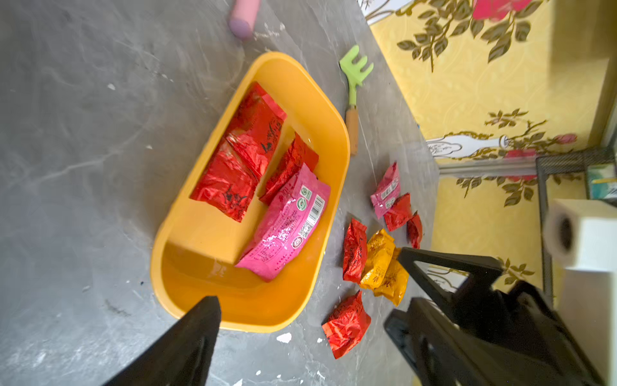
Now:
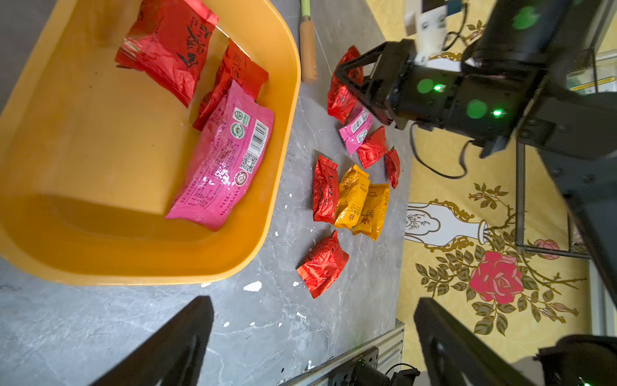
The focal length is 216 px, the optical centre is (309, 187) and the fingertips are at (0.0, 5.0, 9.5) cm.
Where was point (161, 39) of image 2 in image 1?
[252, 133]
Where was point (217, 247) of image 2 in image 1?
[267, 298]
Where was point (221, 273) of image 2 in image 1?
[270, 325]
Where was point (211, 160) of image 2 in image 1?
[278, 225]
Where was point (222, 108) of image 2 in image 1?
[292, 184]
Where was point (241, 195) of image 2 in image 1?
[294, 255]
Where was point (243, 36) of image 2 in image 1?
[304, 128]
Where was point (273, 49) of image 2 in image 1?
[328, 136]
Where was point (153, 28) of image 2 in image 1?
[248, 126]
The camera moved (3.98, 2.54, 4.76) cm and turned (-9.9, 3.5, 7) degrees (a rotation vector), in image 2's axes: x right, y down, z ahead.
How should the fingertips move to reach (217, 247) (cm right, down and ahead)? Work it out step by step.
In image 1: (267, 298)
Lens distortion: small
Without the rotation = (267, 298) rotated by (9.9, -3.5, -7) degrees = (268, 260)
Parallax in x = 268 - 217 = 51 px
Pixels from centre = 268 - 309 = -41 px
Depth = (focal length * move right - pixels from centre * move ahead) / parallax = (216 * 3.98 - (-41) * 4.76) / 51 = (859.68 - (-195.16)) / 51 = 1054.84 / 51 = 20.7 cm
Right of the camera ~ -8.9 cm
Down from the camera ~ 5.4 cm
From the fingertips = (right, down, depth) - fingertips = (-8.9, 5.4, 20.7) - (0.0, 5.0, 9.5) = (-8.9, 0.4, 11.2) cm
Between the fingers? no
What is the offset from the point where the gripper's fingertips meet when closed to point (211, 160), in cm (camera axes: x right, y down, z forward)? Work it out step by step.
In image 1: (278, 225)
Lens distortion: small
Without the rotation = (278, 225) rotated by (9.9, -3.5, -7) degrees = (268, 192)
Parallax in x = 268 - 211 = 57 px
Pixels from centre = 268 - 309 = -41 px
Depth = (focal length * move right - pixels from centre * move ahead) / parallax = (216 * 3.98 - (-41) * 4.76) / 57 = (859.68 - (-195.16)) / 57 = 1054.84 / 57 = 18.5 cm
Right of the camera = (x - centre x) * depth / focal length = (211 - 309) * 18.5 / 216 = -8.4 cm
Down from the camera = (y - centre y) * depth / focal length = (160 - 187) * 18.5 / 216 = -2.3 cm
From the fingertips = (right, down, depth) - fingertips = (-8.4, -2.3, 18.5) - (0.0, 5.0, 9.5) = (-8.4, -7.3, 9.0) cm
Between the fingers? no
